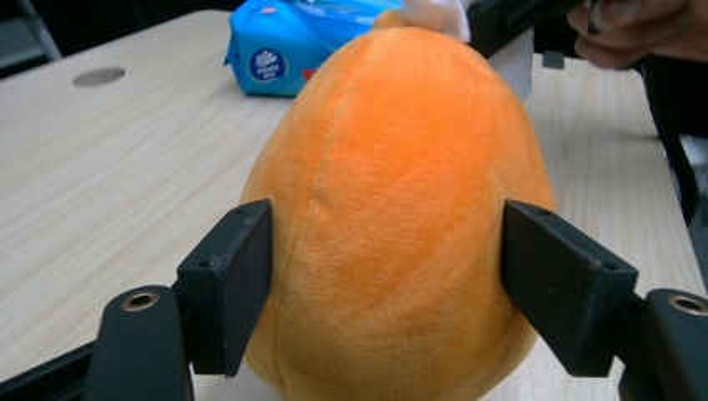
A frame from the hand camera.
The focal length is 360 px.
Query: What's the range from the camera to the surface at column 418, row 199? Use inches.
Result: 3.0 in
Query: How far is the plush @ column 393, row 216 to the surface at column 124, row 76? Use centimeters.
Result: 42.0 cm
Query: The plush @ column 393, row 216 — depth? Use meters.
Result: 0.077 m
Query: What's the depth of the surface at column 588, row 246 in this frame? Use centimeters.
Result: 6.8 cm
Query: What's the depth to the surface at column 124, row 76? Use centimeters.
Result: 38.3 cm
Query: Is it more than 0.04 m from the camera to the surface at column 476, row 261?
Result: yes
